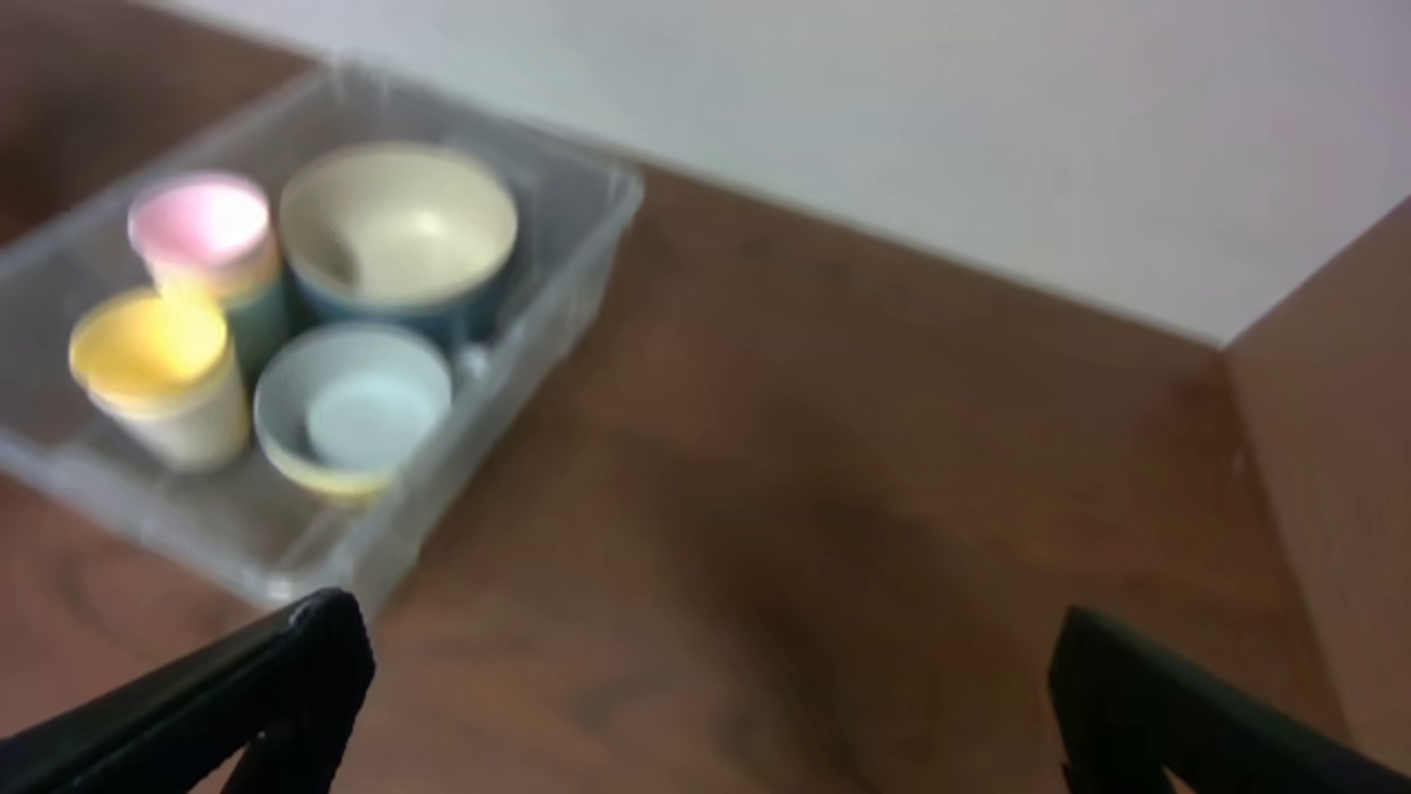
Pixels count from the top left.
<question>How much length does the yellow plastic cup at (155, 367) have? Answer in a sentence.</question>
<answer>It's 4.5 inches long.</answer>
